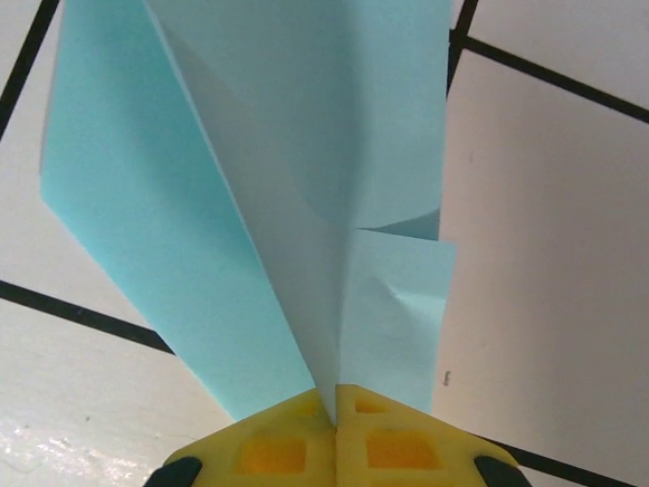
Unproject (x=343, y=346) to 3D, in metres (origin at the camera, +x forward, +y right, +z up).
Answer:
(0.104, 0.005, -0.024)

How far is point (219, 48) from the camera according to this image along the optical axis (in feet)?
0.35

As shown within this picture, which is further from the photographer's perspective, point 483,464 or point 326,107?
point 326,107

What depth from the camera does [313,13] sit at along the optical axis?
0.11 m

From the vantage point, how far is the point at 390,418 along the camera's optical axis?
0.246 ft

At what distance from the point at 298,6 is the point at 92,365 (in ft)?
0.33

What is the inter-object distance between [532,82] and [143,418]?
0.13 metres

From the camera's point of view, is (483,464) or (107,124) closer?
(483,464)

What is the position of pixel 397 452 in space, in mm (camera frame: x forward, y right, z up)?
(71, 12, -34)

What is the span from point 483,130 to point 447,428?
3.13 inches

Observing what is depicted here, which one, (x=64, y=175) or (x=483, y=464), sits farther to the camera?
(x=64, y=175)

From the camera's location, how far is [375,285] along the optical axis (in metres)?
0.11

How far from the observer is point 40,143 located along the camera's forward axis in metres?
0.11

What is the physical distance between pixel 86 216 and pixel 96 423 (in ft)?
0.16

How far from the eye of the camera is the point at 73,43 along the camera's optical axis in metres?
0.11

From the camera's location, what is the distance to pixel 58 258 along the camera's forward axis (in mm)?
105

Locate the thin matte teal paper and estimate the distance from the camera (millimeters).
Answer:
[248, 200], 106 millimeters

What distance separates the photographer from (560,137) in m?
0.12
